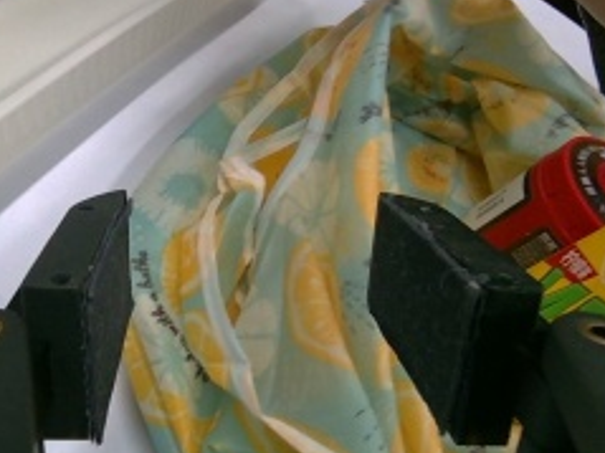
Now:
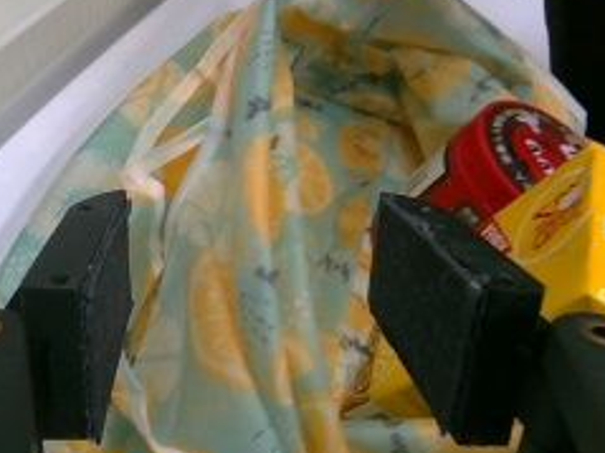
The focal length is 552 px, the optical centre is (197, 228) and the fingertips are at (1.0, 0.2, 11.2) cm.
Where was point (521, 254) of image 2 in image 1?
out of view
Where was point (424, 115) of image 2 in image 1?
[497, 145]
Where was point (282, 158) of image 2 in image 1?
[384, 163]
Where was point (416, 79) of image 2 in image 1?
[493, 110]
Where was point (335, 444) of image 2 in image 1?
[428, 432]
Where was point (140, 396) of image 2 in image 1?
[245, 365]
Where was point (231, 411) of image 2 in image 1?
[332, 389]
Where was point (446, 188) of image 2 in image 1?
[524, 214]
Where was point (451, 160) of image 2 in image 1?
[532, 187]
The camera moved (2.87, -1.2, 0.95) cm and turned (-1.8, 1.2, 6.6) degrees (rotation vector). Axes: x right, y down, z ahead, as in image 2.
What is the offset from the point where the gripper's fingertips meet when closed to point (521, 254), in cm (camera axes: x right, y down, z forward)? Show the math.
Match in image 1: out of view, so can't triangulate
Depth by eye ≈ 16.3 cm
Right of the camera = (x - centre x) * depth / focal length = (521 - 197) * 16.3 / 552 = 9.6 cm
Down from the camera = (y - centre y) * depth / focal length = (254 - 228) * 16.3 / 552 = 0.8 cm
Offset = (right, down, depth) - fingertips = (9.6, 0.8, 16.3) - (1.0, 0.2, 11.2) = (8.6, 0.6, 5.1) cm
Between the fingers? no
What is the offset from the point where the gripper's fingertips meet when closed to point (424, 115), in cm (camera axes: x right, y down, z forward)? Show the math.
Match in image 1: (497, 145)
Lens distortion: small
With the camera's turn undone = (497, 145) rotated by (1.8, -1.2, -6.6) degrees = (472, 95)
Disparity in x = 472 - 424 = 48 px
Pixels from centre = 472 - 197 = 275 px
Depth = (focal length * move right - pixels from centre * move ahead) / disparity = (552 * 2.87 - 275 * 0.95) / 48 = (1584.24 - 261.25) / 48 = 1322.99 / 48 = 27.6 cm
Right of the camera = (x - centre x) * depth / focal length = (424 - 197) * 27.6 / 552 = 11.4 cm
Down from the camera = (y - centre y) * depth / focal length = (115 - 228) * 27.6 / 552 = -5.7 cm
Offset = (right, down, depth) - fingertips = (11.4, -5.7, 27.6) - (1.0, 0.2, 11.2) = (10.4, -5.9, 16.4) cm
Between the fingers? no
